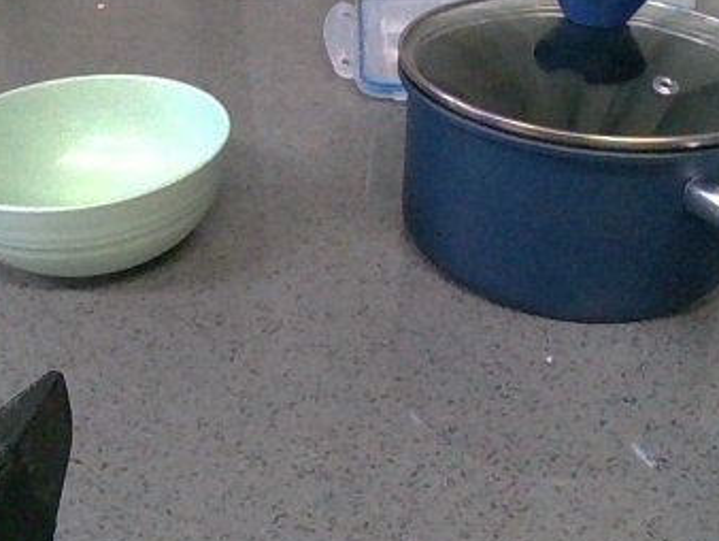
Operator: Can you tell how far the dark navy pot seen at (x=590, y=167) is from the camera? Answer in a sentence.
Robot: The dark navy pot seen at (x=590, y=167) has a depth from the camera of 0.311 m.
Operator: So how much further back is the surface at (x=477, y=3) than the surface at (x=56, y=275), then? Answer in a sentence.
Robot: Along the viewing axis, the surface at (x=477, y=3) lies beyond the surface at (x=56, y=275) by 0.064 m.
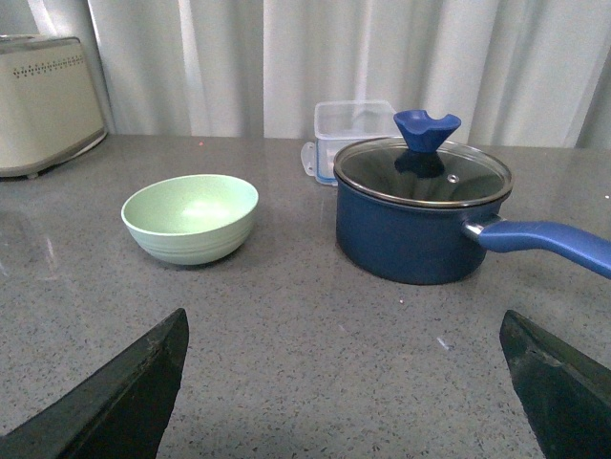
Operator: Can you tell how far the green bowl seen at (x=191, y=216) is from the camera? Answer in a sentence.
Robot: The green bowl seen at (x=191, y=216) has a depth from the camera of 0.432 m.
